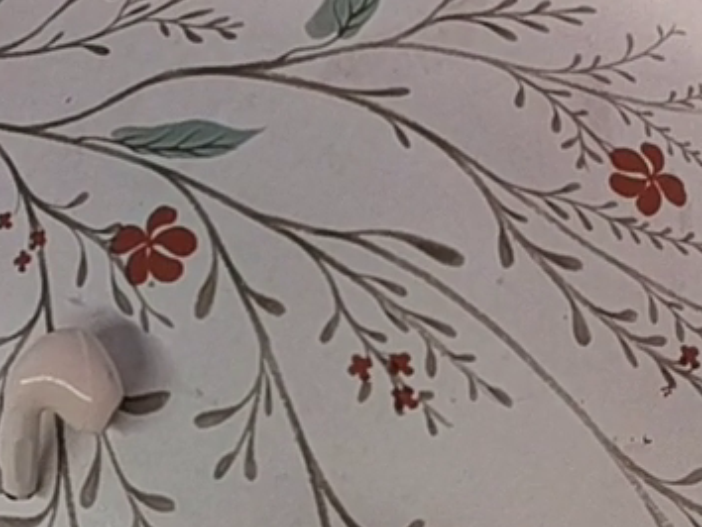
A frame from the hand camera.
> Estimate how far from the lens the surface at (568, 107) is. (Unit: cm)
11.8
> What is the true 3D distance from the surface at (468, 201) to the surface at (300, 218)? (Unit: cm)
2.9
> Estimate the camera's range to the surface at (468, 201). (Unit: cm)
11.3
